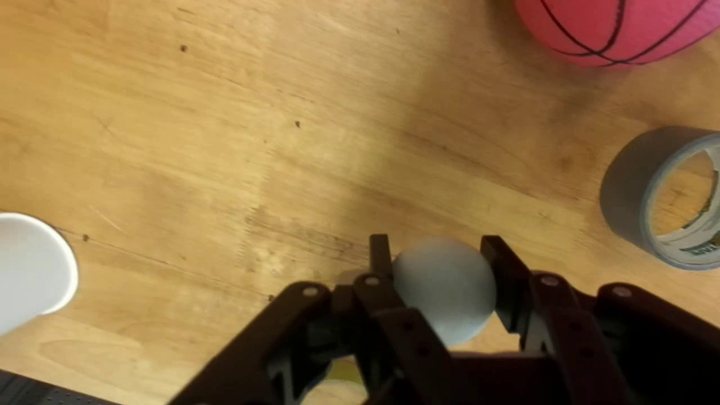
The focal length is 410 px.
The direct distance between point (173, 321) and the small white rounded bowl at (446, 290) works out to 29.2 cm.
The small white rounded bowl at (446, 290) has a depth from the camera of 14.0 cm.
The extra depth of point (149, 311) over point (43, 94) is 4.9 cm.
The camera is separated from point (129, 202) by 32.2 cm.
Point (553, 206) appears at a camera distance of 31.6 cm.
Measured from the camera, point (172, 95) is 29.8 cm away.
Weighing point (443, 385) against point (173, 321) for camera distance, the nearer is point (443, 385).
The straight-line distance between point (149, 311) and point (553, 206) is 33.9 cm.
